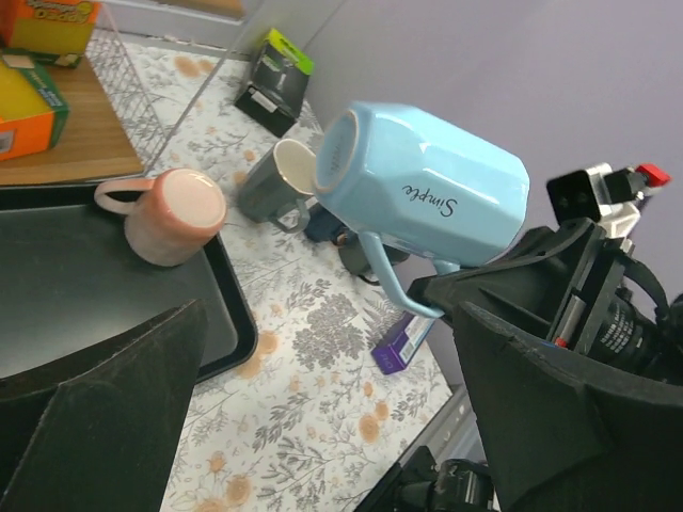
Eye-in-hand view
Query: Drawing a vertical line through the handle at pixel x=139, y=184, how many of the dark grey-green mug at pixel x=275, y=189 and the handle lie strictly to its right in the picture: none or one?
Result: one
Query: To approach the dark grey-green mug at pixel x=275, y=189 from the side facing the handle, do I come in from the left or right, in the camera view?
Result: left
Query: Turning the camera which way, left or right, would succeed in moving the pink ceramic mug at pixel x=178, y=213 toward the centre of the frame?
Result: left
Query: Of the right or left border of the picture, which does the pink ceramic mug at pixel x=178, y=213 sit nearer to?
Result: left
